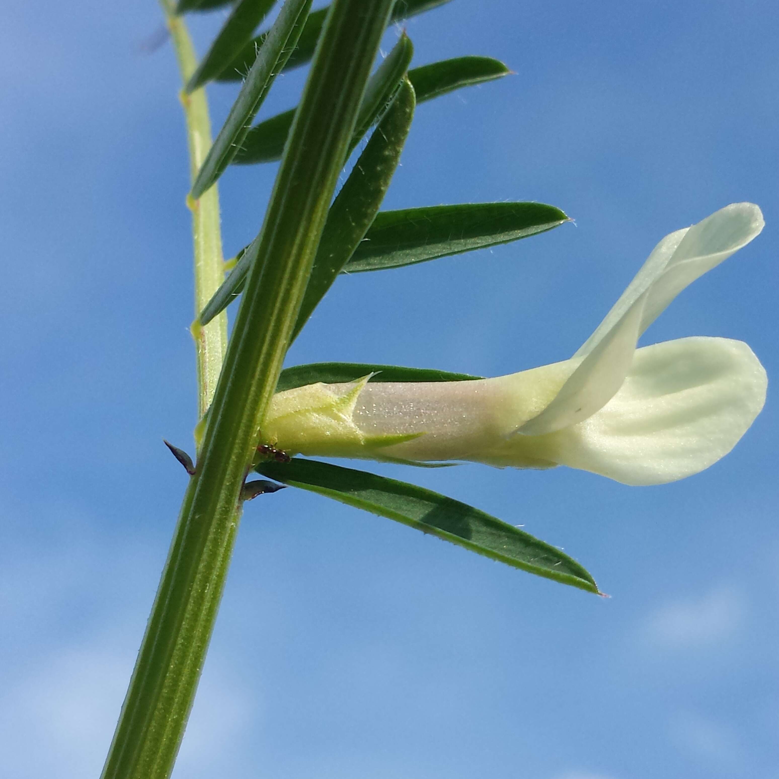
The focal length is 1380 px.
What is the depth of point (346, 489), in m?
0.068
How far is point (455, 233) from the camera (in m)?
0.075
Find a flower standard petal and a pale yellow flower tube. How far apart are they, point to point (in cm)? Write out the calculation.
Flower standard petal: pixel (681, 263), depth ≈ 6.7 cm
Pale yellow flower tube: pixel (569, 395), depth ≈ 6.9 cm
Offset in the image plane ≈ 0.8 cm
Depth offset = 6.9 − 6.7 = 0.2 cm
Distance = √(offset in the image plane² + depth offset²) = √(0.8² + 0.2²) = 0.8 cm
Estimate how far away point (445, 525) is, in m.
0.068
